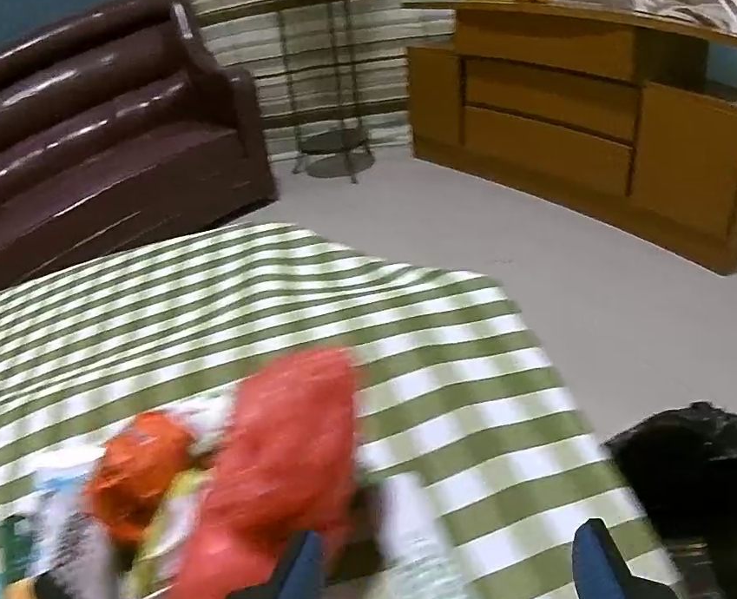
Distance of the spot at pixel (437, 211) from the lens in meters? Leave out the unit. 1.639
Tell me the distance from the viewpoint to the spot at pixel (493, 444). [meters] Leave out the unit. 0.181
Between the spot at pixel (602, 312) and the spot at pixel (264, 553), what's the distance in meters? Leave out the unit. 1.148
